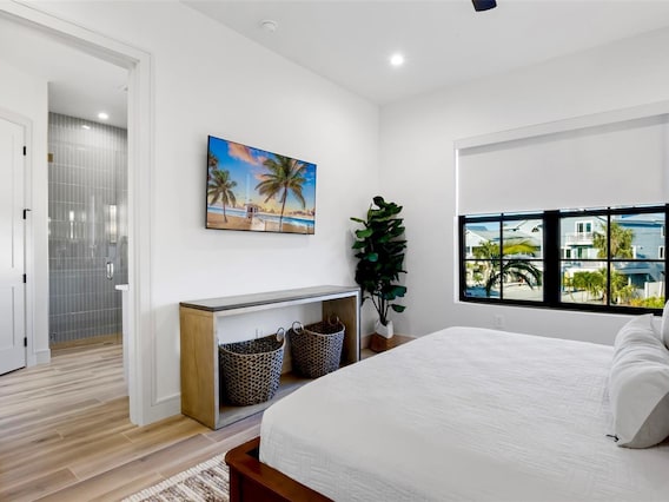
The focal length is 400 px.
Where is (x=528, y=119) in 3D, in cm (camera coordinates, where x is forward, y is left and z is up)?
(374, -184, 125)

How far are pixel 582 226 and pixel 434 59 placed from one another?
6.71 feet

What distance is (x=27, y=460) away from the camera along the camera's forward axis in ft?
7.04

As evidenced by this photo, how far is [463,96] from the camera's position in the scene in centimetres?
412

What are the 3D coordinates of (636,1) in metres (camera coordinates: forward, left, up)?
(2.77, -2.14, 1.76)

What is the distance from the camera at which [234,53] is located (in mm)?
3194

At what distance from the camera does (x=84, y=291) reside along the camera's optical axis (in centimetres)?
496

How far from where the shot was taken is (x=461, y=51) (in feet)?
11.4

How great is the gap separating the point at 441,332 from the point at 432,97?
2.93m

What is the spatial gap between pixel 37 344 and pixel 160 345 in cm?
220

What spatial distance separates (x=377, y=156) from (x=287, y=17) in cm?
208

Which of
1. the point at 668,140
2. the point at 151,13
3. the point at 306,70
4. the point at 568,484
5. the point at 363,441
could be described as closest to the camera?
the point at 568,484

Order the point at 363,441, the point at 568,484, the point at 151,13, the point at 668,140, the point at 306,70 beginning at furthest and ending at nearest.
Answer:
the point at 306,70
the point at 668,140
the point at 151,13
the point at 363,441
the point at 568,484

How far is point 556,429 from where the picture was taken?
3.74 feet

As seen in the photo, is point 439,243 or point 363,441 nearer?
point 363,441

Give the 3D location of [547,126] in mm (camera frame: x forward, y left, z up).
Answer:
(3615, -1958, 1143)

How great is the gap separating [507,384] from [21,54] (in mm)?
4494

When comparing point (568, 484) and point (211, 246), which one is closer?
point (568, 484)

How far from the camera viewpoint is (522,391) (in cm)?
145

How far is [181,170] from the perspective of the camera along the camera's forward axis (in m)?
2.84

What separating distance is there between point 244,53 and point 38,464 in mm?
3099

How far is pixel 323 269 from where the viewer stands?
406cm

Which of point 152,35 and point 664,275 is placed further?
point 664,275
